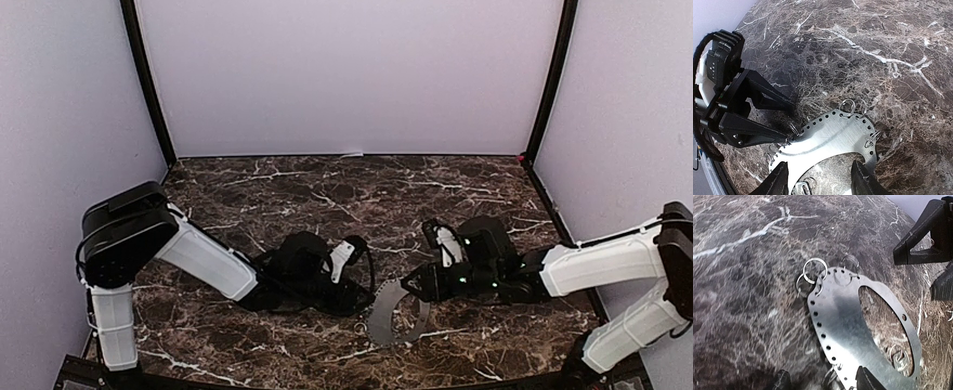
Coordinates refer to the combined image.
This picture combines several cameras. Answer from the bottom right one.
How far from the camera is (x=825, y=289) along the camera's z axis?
0.140 metres

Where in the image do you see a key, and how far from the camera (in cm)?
(899, 358), 13.8 cm

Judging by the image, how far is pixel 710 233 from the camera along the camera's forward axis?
121 millimetres

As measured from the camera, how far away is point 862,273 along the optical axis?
172 millimetres

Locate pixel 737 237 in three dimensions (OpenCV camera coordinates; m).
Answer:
(-0.085, -0.055, 0.131)

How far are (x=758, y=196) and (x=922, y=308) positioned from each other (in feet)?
0.923

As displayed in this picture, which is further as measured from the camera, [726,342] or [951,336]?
[951,336]

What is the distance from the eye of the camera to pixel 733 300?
10.5cm

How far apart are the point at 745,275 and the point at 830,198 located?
204mm

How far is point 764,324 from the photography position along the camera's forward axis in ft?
0.351

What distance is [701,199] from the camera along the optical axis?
0.442ft

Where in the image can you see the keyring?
(826, 266)

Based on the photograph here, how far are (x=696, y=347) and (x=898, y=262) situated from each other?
0.173 m

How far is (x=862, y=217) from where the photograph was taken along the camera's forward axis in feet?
0.798

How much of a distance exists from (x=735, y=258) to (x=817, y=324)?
0.301 ft

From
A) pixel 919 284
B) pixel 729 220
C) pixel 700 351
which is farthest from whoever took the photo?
pixel 919 284

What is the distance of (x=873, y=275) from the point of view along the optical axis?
17.9 centimetres

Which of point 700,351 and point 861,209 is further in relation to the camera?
point 861,209

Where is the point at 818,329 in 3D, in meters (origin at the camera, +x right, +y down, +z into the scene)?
(-0.004, 0.029, 0.118)
